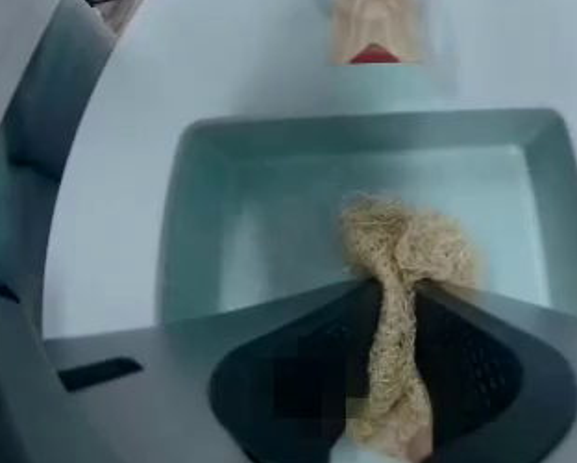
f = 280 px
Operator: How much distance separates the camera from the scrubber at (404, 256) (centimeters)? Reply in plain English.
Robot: From where the picture was taken, the scrubber at (404, 256) is about 11 cm away.
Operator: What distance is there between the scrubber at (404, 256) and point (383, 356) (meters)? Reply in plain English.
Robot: Measured point to point, the scrubber at (404, 256) and point (383, 356) are 0.04 m apart.
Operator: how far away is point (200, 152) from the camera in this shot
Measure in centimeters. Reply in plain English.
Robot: From the lens, point (200, 152) is about 12 cm away.
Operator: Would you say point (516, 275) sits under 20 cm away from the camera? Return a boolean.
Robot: true
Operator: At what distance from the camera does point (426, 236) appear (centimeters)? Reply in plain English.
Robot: The z-distance from the camera to point (426, 236) is 11 cm.
